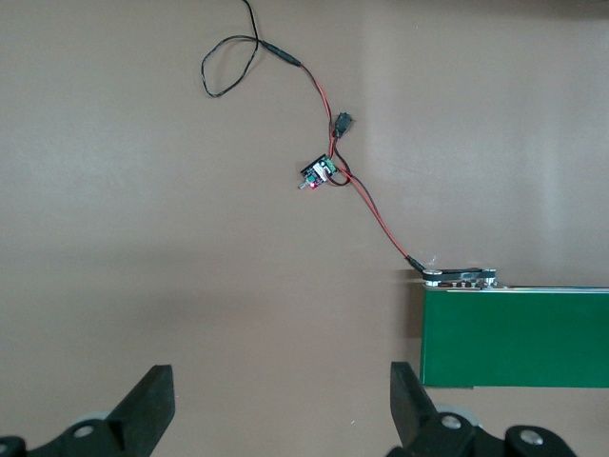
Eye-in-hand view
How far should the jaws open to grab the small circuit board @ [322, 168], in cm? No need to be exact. About 4cm across.
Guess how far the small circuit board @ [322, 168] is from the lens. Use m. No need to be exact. Its depth is about 0.58m.
